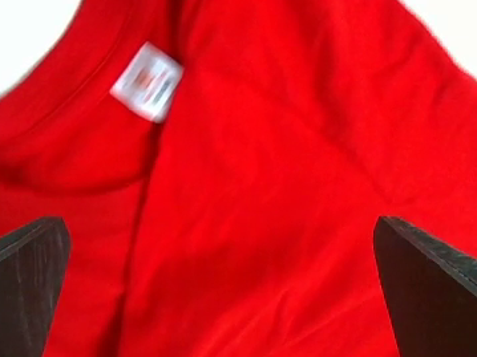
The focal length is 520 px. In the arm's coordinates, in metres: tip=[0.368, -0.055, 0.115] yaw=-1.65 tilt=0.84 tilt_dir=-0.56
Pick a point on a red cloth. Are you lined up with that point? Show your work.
Red cloth: at (222, 348)
Where the gripper would land if it went straight down: (125, 174)
Error right in the picture ≈ 0.049 m
Error up in the picture ≈ -0.098 m
Picture right, in the arm's axes = (cos(yaw), sin(yaw)) = (cos(-1.65), sin(-1.65)) = (-0.079, -0.997)
Picture up, in the arm's axes = (-sin(yaw), cos(yaw)) = (0.997, -0.079)
Move = error right × picture right + error up × picture up = 0.049 × (-0.079, -0.997) + (-0.098) × (0.997, -0.079) = (-0.102, -0.041) m
New position = tip + move = (0.368, -0.055) + (-0.102, -0.041) = (0.266, -0.096) m
Distance to move = √((-0.102)² + (-0.041)²) = 0.110 m
Lined up (within 0.02 m)? 0.110 ≥ 0.02, so no
